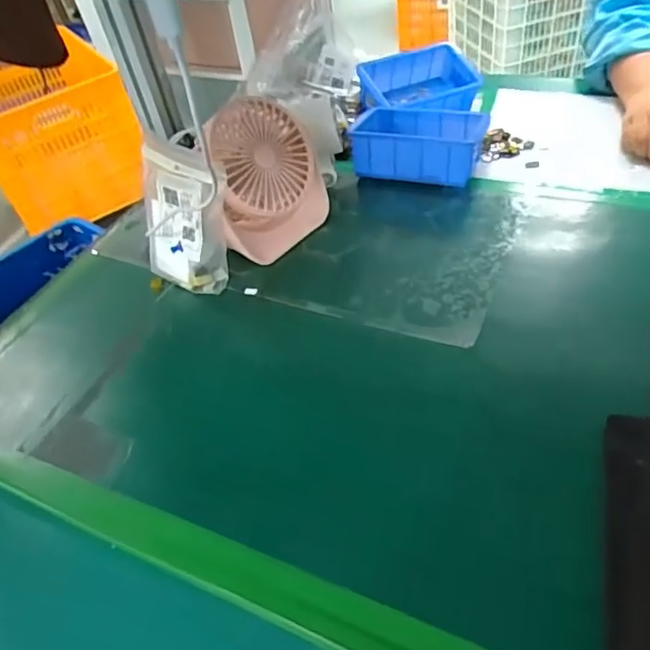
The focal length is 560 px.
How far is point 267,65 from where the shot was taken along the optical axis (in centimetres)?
71.5

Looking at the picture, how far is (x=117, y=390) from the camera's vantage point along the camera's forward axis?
50.7cm

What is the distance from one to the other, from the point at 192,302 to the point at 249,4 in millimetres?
381

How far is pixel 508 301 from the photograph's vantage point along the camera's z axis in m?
0.499

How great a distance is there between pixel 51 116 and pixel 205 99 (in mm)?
1151

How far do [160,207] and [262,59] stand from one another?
0.992 ft

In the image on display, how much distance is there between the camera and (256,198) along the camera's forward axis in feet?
1.729

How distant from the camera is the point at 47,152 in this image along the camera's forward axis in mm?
1676

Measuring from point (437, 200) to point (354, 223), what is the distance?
0.311 ft

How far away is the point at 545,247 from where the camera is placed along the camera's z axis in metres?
0.535

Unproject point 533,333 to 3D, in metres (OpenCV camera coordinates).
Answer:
(0.180, 0.007, 0.482)

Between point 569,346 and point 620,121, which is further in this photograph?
point 620,121

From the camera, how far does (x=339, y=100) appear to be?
0.758 metres

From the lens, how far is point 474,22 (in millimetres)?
1977

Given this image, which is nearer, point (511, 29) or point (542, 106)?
point (542, 106)

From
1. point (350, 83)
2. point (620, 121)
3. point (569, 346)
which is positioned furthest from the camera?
point (350, 83)

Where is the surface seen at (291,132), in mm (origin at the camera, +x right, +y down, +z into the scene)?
(-33, -192, 556)

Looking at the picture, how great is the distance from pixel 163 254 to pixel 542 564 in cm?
42.8

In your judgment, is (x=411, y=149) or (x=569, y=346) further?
(x=411, y=149)

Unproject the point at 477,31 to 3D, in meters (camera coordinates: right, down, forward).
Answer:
(0.533, -1.030, 1.958)

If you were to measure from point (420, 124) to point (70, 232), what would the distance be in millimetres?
678

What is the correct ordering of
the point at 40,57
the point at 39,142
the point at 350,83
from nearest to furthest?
the point at 40,57 < the point at 350,83 < the point at 39,142

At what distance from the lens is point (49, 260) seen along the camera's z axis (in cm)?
100.1
